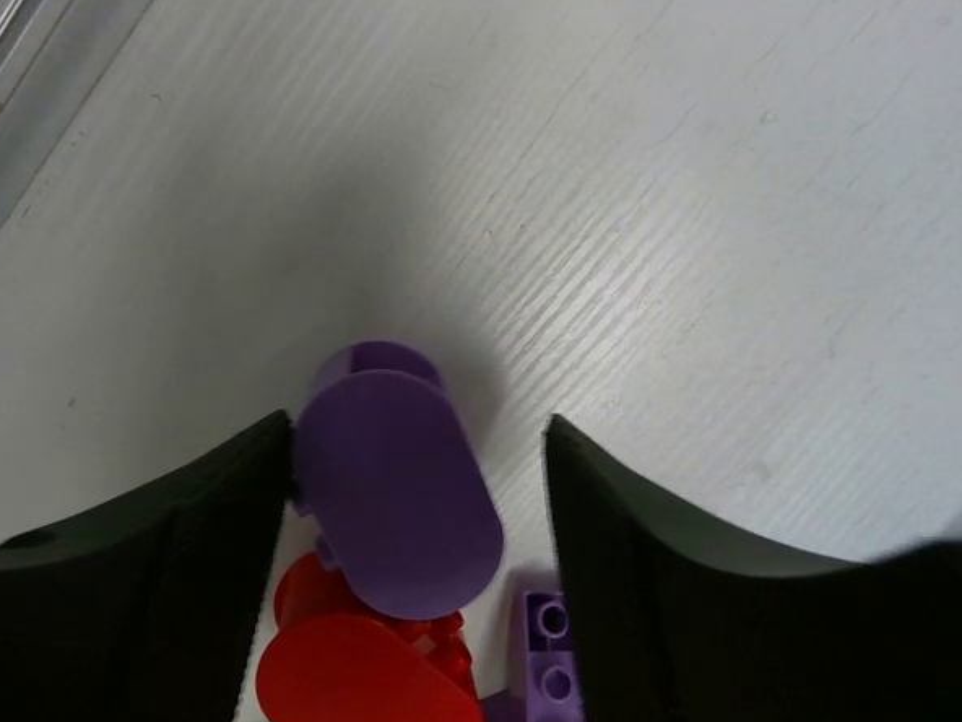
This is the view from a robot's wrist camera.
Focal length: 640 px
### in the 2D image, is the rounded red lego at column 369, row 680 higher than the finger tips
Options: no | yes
no

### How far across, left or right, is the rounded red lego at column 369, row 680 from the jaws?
Left by 0.011 m.

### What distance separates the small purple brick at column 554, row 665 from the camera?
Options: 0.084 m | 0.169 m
0.169 m

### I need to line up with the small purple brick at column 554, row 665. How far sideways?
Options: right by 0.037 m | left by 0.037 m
right by 0.037 m

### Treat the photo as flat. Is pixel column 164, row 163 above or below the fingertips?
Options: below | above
above

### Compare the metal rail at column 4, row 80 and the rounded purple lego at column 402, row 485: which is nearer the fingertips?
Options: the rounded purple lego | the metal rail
the rounded purple lego

